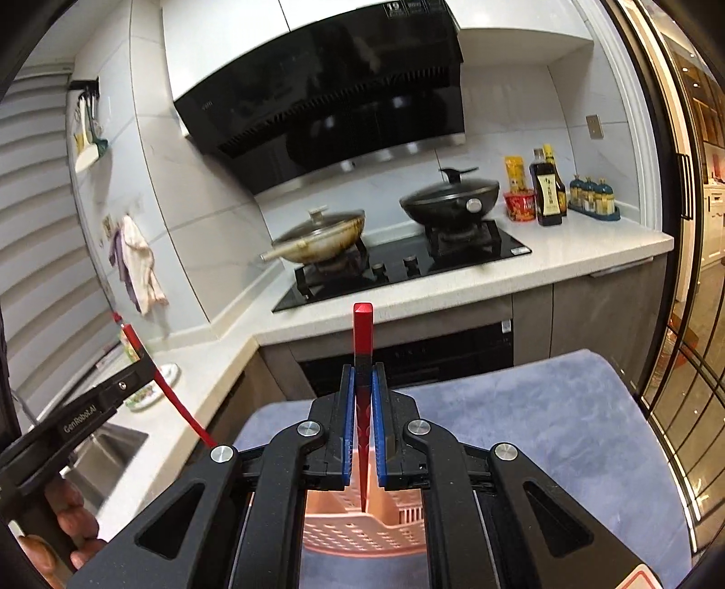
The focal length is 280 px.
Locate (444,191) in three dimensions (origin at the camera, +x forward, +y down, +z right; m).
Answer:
(0.716, -0.315, 0.224)

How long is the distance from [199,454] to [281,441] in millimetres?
542

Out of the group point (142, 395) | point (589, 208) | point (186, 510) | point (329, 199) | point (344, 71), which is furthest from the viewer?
point (329, 199)

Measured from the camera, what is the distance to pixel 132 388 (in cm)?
13.4

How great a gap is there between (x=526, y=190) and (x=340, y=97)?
0.743m

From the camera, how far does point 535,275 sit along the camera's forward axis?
56.1cm

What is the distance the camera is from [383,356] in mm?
722

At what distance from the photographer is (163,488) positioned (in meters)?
0.313

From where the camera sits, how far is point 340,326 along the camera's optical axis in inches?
26.62

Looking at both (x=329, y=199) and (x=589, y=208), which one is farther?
(x=329, y=199)

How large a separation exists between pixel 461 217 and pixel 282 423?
67.4 cm

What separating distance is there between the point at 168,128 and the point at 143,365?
894 mm

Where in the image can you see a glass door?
(689,272)

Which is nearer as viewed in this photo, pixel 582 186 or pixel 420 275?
pixel 420 275

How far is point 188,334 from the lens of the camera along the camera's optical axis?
2.490 feet

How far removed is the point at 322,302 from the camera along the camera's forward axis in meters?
0.766

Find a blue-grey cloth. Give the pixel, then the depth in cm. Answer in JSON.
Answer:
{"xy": [521, 408], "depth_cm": 33.8}

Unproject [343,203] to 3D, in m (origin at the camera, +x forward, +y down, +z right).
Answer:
(1.113, -0.420, -0.085)

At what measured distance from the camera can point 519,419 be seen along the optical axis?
1.063ft
